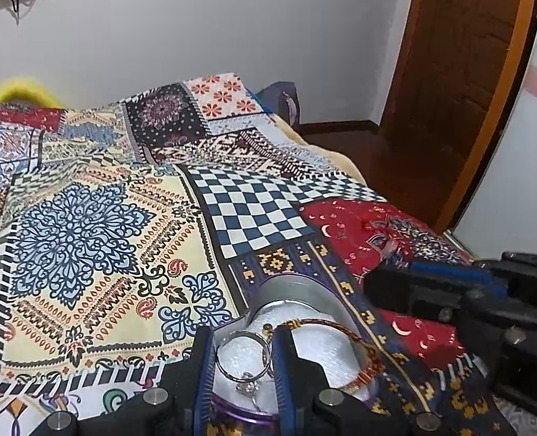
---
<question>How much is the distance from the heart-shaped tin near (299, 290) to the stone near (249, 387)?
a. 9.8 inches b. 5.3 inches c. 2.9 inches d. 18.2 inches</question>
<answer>c.</answer>
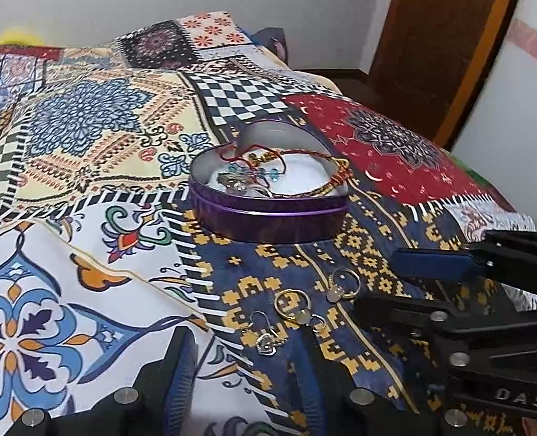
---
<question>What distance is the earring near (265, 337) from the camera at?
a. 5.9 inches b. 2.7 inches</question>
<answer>a.</answer>
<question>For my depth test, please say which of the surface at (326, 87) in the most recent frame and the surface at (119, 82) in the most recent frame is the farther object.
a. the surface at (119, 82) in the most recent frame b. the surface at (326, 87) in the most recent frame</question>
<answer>b.</answer>
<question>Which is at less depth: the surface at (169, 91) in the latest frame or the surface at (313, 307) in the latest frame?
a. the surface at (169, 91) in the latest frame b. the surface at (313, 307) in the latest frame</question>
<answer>b.</answer>
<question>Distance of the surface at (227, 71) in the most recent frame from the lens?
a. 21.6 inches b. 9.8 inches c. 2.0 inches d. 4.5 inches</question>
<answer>a.</answer>
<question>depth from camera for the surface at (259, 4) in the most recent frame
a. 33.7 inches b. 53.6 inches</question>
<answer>b.</answer>
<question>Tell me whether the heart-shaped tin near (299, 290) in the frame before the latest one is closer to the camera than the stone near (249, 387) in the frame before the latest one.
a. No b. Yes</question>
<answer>a.</answer>
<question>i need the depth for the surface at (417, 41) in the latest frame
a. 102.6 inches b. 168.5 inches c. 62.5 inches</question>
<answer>c.</answer>
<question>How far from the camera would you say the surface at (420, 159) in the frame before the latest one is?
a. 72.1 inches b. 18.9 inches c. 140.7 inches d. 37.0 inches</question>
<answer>a.</answer>
